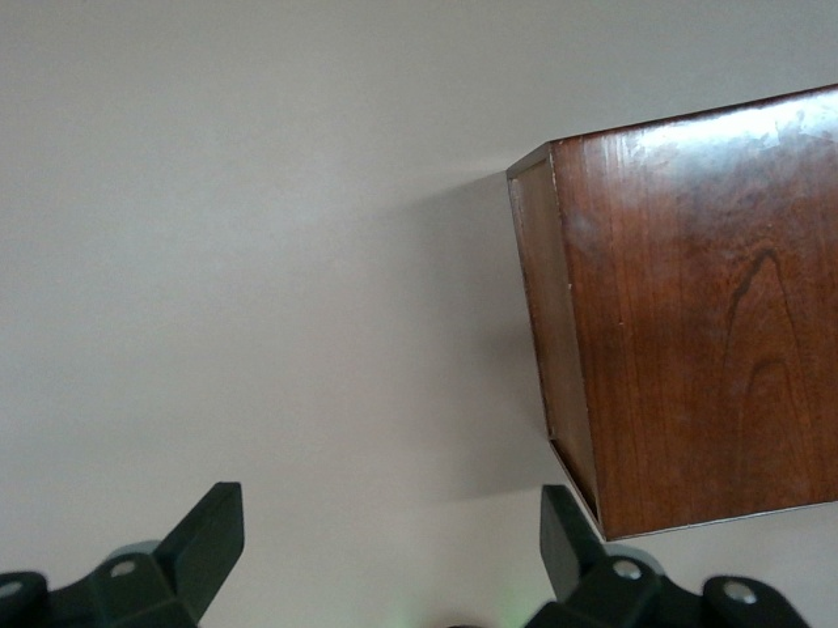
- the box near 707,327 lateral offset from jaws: 241 millimeters right
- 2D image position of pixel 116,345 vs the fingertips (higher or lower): higher
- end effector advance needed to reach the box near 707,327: 250 millimeters
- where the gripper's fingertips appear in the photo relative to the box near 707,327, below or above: below
